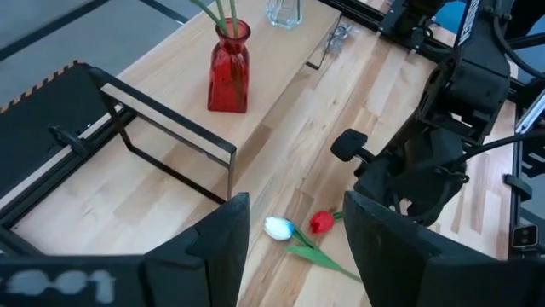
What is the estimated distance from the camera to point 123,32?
176.1cm

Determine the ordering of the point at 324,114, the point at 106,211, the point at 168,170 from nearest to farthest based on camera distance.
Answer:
the point at 106,211 → the point at 168,170 → the point at 324,114

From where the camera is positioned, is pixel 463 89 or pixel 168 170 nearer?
pixel 463 89

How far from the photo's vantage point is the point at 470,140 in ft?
0.986

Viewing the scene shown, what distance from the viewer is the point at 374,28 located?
0.787 m

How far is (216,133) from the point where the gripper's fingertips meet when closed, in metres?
0.261

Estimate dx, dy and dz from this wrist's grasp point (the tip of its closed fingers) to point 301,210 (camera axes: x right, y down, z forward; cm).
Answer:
(3.8, 7.5, 37.3)

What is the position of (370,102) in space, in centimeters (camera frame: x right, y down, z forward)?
(22.4, -12.6, 64.5)

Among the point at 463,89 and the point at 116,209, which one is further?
the point at 116,209

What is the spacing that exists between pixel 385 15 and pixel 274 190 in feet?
2.114

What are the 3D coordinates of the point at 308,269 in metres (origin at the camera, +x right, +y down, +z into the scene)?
(0.054, 0.179, 0.435)

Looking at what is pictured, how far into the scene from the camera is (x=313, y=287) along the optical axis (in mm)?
423

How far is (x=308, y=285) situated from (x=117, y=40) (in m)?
1.910

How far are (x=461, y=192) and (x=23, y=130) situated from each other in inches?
68.97

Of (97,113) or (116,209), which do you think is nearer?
(116,209)

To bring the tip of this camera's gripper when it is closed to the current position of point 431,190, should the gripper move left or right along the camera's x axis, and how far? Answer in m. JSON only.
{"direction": "right", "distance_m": 0.166}

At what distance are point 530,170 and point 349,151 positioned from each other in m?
0.512

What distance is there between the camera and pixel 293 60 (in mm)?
445

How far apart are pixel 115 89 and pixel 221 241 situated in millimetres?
339

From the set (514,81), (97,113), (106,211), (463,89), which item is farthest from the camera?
(97,113)

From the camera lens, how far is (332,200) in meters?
0.503

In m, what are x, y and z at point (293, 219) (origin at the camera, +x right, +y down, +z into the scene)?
(0.032, 0.108, 0.472)

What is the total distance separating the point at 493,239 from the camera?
522mm

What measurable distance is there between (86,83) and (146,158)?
1359 mm

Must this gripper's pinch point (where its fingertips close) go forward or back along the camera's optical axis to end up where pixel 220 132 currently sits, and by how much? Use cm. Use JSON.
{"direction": "forward", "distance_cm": 24.4}

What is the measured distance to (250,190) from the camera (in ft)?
1.587

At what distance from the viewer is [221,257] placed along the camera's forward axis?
0.216ft
